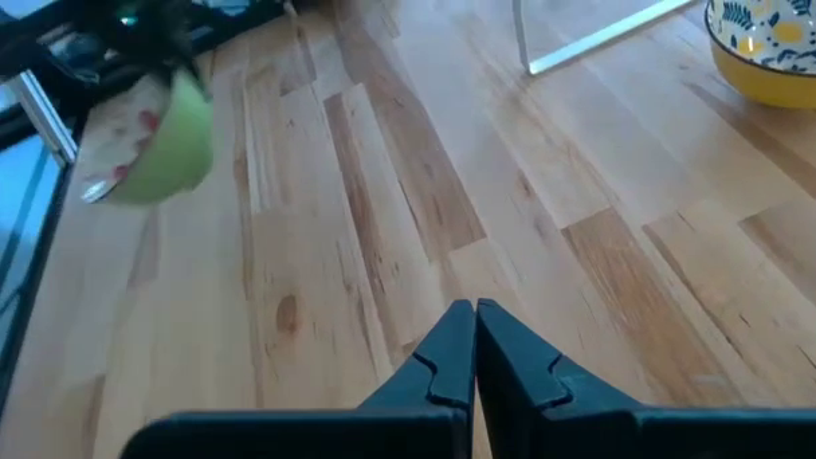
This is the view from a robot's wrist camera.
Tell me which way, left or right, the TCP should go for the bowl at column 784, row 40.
My answer: right.
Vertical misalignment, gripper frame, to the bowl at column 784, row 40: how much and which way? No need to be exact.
Around 0.08 meters up, I think.
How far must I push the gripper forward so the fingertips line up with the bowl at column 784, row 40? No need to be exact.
0.23 meters.
